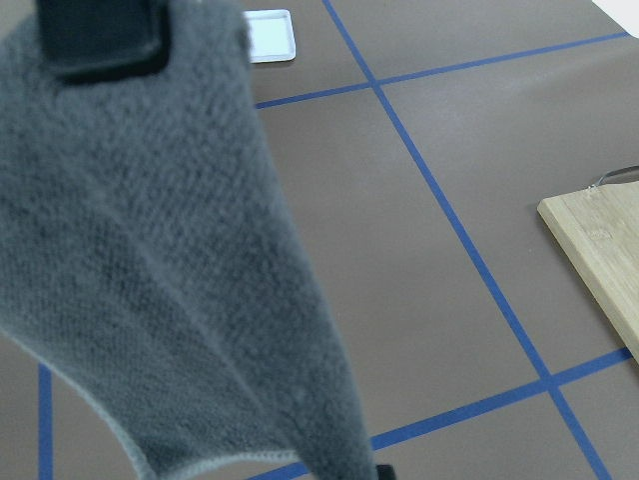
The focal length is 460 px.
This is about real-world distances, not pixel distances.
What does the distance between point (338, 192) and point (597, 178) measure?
287 millimetres

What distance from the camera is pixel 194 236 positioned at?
0.389 feet

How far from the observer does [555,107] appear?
0.57m

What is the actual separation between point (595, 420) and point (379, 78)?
443 millimetres

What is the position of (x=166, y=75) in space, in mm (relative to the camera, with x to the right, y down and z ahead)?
(-32, -34, 97)

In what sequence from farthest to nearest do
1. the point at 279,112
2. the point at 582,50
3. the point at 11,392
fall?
the point at 582,50
the point at 279,112
the point at 11,392

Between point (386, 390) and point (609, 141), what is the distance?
406 millimetres

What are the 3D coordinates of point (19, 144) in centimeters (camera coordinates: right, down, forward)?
(-7.2, -2.2, 11.0)

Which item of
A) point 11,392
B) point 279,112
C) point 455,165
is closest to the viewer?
point 11,392

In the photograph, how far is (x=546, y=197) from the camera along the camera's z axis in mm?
492

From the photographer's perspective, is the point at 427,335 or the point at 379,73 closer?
the point at 427,335

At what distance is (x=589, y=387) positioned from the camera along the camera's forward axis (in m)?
0.38

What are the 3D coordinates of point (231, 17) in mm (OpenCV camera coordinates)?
(-18, -45, 93)

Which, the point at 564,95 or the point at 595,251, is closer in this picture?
the point at 595,251

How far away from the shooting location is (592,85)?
1.960 ft

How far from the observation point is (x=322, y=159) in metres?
0.52

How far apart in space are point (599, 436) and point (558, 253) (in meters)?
0.17

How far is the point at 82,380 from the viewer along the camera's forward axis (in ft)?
0.52

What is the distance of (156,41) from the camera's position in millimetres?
94

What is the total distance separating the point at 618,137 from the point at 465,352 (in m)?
0.35

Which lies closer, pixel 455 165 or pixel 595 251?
pixel 595 251

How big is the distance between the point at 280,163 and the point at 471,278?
23.5cm

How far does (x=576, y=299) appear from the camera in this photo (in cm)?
42.5
